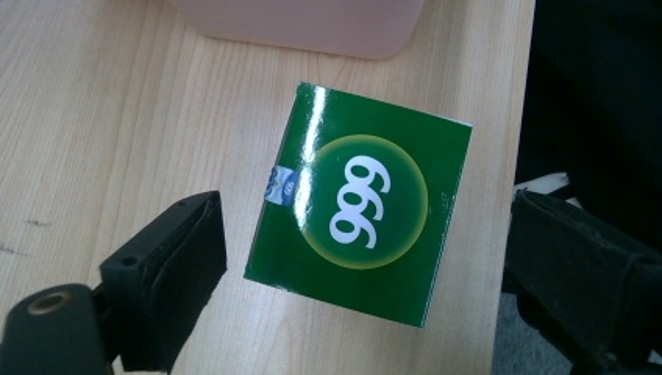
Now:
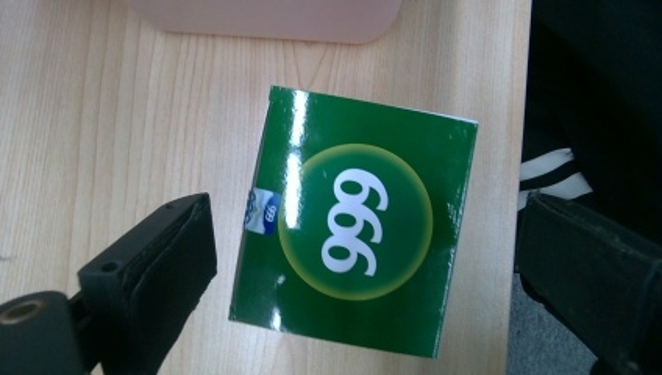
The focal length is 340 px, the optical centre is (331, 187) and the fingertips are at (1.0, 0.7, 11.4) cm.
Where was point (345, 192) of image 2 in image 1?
[354, 175]
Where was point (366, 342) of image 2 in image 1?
[362, 307]
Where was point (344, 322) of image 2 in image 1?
[344, 287]
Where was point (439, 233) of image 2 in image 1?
[432, 217]
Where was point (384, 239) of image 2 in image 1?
[385, 218]
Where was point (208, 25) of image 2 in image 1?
[244, 33]
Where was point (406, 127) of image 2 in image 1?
[410, 124]
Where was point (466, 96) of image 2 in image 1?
[468, 112]
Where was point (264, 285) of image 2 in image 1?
[277, 249]
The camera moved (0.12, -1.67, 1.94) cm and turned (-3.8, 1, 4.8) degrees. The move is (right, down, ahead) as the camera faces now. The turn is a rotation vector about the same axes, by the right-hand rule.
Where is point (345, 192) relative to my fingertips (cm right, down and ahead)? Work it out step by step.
In image 1: (354, 175)
Lens distortion: small
Corrected for the turn = (354, 175) rotated by (3.8, -1, -4.8) degrees = (346, 151)
Disparity in y = 151 − 192 = -41 px
Pixels from centre = 151 − 187 = -36 px
Depth = (focal length × move down − pixels from centre × move ahead) / disparity = (340 × (-1.67) − (-36) × 1.94) / (-41) = (-567.8 − (-69.84)) / (-41) = -497.96 / (-41) = 12.1 cm
Right of the camera = (x − centre x) × depth / focal length = (345 − 331) × 12.1 / 340 = 0.5 cm
Down from the camera = (y − centre y) × depth / focal length = (192 − 187) × 12.1 / 340 = 0.2 cm
From the fingertips = (right, down, depth) − fingertips = (0.5, 0.2, 12.1) − (1.0, 0.7, 11.4) = (-0.5, -0.5, 0.7) cm
Between the fingers? maybe
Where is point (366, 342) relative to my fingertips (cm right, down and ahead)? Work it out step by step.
In image 1: (362, 307)
Lens distortion: small
Corrected for the turn = (362, 307) rotated by (3.8, -1, -4.8) degrees = (364, 279)
Disparity in y = 279 − 342 = -63 px
Pixels from centre = 279 − 187 = 92 px
Depth = (focal length × move down − pixels from centre × move ahead) / disparity = (340 × (-1.67) − 92 × 1.94) / (-63) = (-567.8 − 178.48) / (-63) = -746.28 / (-63) = 11.8 cm
Right of the camera = (x − centre x) × depth / focal length = (366 − 331) × 11.8 / 340 = 1.2 cm
Down from the camera = (y − centre y) × depth / focal length = (342 − 187) × 11.8 / 340 = 5.4 cm
From the fingertips = (right, down, depth) − fingertips = (1.2, 5.4, 11.8) − (1.0, 0.7, 11.4) = (0.2, 4.7, 0.4) cm
Between the fingers? no
